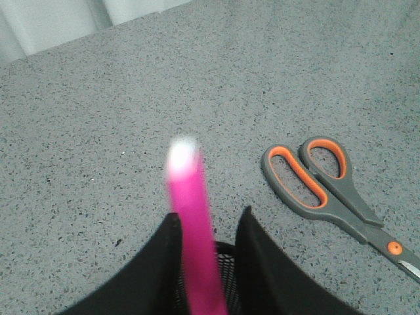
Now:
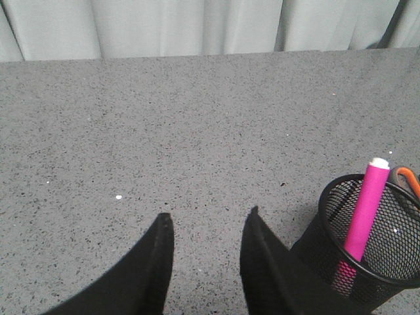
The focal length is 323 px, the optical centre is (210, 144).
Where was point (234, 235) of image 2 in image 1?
out of view
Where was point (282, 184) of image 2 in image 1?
[118, 242]
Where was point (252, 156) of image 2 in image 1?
[69, 211]
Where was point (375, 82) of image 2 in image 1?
[230, 33]
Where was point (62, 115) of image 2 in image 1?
out of view
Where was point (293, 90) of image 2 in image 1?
[125, 80]
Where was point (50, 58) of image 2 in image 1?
out of view
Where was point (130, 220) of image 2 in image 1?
out of view
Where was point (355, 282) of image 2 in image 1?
out of view
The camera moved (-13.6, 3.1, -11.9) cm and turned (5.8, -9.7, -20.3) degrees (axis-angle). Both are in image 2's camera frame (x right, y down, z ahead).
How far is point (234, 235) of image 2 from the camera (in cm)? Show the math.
Same point in image 1: out of view, so can't triangulate
Estimated depth ≈ 31.6 cm
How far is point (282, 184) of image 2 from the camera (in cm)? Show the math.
Same point in image 1: (118, 242)
Lens distortion: small
Without the rotation = (118, 242) rotated by (-5.8, 9.7, 20.3) degrees = (139, 245)
Shift in x = 139 − 282 = -143 px
Pixels from centre = 139 − 210 = -71 px
Depth = (focal length × move right − pixels from centre × move ahead) ÷ shift = (323 × (-13.6) − (-71) × (-11.9)) ÷ (-143) = (-4392.8 − 844.9) ÷ (-143) = -5237.7 ÷ (-143) = 36.6 cm
